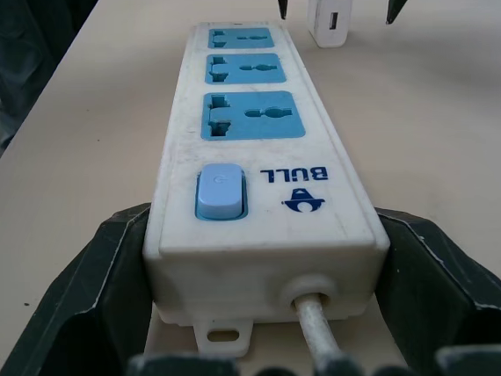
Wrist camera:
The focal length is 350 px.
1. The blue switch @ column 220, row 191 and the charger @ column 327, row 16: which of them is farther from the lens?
the charger
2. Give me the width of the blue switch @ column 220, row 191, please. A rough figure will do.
11 mm
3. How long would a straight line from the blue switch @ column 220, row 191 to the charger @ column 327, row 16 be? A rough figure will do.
191 mm
